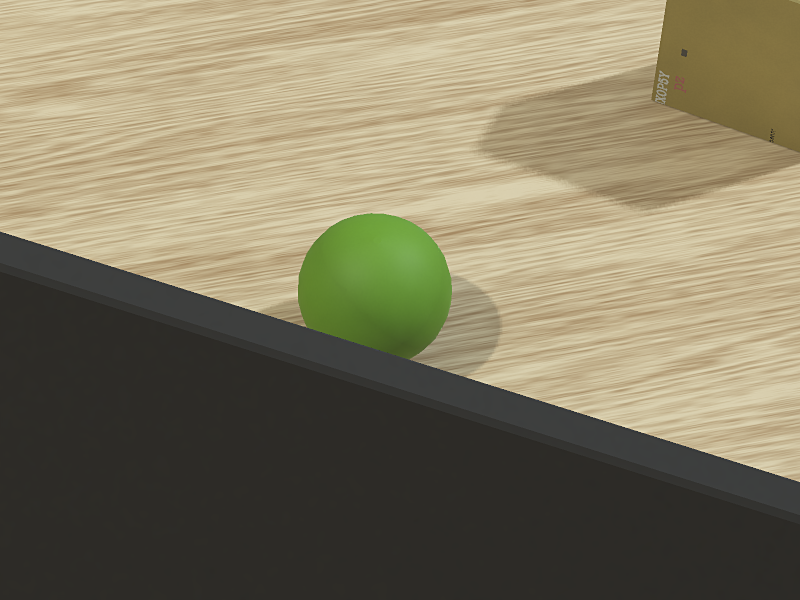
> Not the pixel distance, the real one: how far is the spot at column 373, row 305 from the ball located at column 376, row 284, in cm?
0.8 centimeters
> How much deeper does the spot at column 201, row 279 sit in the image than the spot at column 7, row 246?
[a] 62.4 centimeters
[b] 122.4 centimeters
a
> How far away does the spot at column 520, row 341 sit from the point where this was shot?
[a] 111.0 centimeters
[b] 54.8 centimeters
a
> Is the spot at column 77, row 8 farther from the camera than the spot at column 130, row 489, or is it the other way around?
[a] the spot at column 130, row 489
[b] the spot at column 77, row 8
b
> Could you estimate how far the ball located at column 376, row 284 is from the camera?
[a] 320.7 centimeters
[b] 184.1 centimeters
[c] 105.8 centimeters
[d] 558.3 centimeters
c
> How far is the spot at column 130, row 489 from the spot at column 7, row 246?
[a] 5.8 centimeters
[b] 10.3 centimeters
a
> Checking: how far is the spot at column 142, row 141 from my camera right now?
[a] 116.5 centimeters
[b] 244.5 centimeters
a
